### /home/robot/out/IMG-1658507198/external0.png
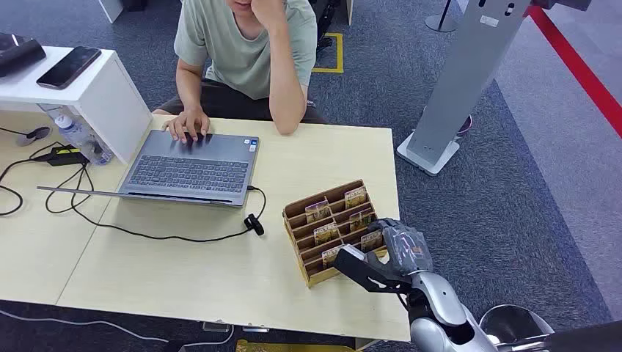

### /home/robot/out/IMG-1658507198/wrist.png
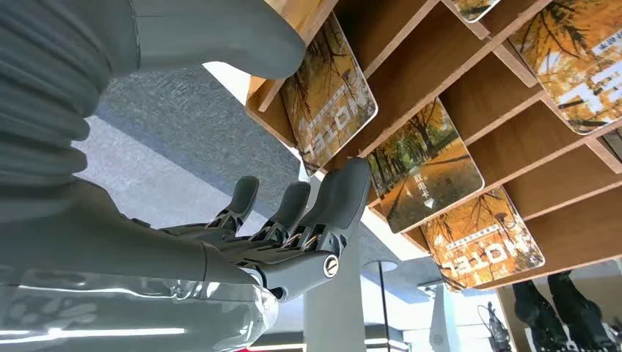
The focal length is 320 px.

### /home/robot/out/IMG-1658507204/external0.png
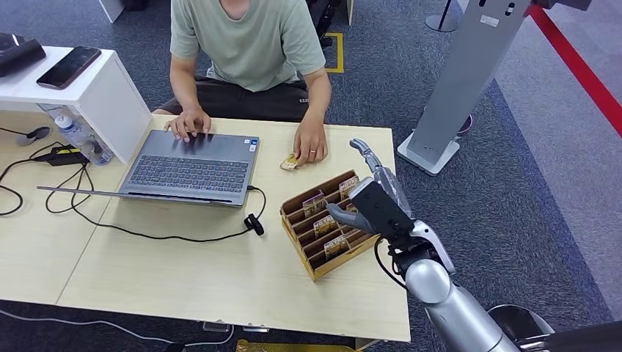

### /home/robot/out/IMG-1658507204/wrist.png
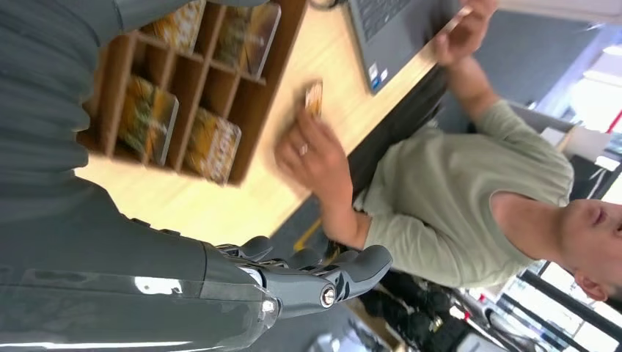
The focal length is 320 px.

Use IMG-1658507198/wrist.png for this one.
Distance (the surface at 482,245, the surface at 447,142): 6.2 cm.
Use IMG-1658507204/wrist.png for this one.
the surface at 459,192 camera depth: 60.7 cm.
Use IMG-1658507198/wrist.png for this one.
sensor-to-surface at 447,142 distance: 15.6 cm.
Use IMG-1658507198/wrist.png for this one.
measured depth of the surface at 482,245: 17.1 cm.
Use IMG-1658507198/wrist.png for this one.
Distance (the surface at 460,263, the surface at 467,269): 0.5 cm.
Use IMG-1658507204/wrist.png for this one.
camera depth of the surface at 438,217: 61.0 cm.
